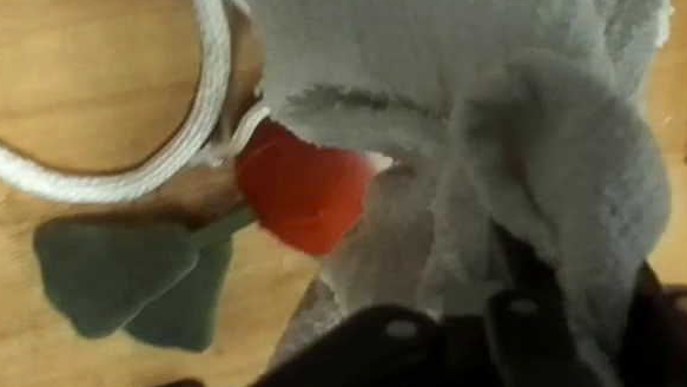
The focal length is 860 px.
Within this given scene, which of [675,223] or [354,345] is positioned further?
[675,223]

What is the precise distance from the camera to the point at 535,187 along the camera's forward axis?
14.3 cm

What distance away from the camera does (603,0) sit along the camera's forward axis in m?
0.15

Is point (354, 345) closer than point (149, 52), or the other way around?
point (354, 345)

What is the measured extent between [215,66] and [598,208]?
321mm

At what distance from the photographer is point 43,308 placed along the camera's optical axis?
19.04 inches

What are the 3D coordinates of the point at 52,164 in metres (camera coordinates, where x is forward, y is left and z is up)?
(0.444, 0.145, 0.015)

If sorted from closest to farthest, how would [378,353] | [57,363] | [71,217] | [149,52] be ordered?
[378,353], [149,52], [71,217], [57,363]

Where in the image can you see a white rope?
(215, 31)

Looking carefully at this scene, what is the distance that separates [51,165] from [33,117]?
0.089 feet

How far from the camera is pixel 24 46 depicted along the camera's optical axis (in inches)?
16.24

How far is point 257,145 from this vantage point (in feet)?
1.44

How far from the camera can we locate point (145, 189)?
45.0 cm

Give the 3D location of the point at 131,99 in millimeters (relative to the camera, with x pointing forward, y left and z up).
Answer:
(437, 105, 47)

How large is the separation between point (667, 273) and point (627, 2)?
0.48 meters

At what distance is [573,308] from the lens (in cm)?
13.4

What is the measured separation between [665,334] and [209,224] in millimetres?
372

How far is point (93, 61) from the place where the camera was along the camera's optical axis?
42.4 cm
